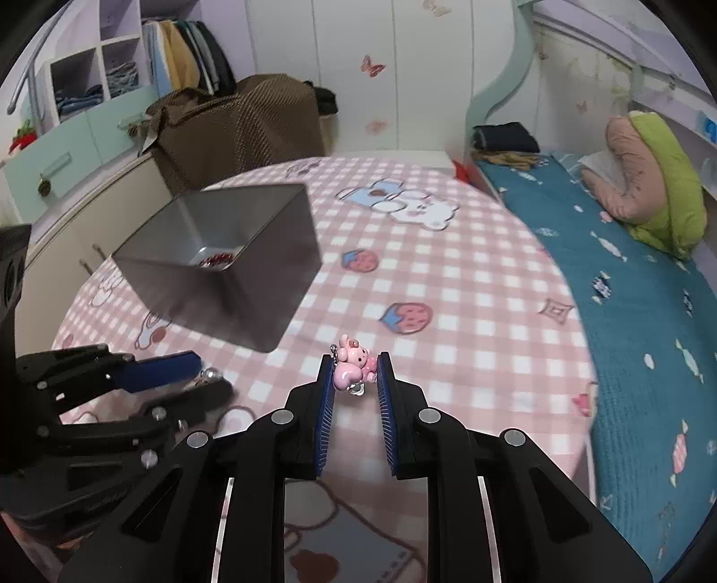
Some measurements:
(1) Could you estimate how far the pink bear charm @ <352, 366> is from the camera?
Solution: 12.3 centimeters
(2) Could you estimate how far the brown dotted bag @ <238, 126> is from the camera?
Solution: 66.5 centimeters
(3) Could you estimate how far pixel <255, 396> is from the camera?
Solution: 14.6 centimeters
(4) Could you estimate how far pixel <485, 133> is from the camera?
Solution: 103.3 centimeters
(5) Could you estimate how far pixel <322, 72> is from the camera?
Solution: 109.4 centimeters
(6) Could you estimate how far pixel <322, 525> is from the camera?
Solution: 9.5 centimeters
